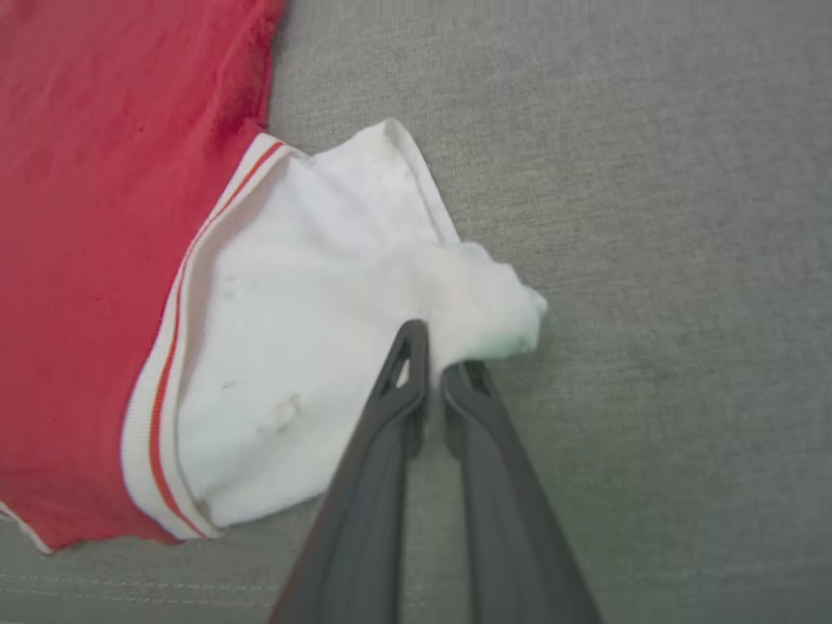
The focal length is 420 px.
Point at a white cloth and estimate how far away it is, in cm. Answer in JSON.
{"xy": [345, 261], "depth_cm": 14.6}
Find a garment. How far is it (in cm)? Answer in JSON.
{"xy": [60, 152], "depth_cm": 21.4}
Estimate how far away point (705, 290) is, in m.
0.131
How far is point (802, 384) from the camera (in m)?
0.117
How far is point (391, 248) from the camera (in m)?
0.142
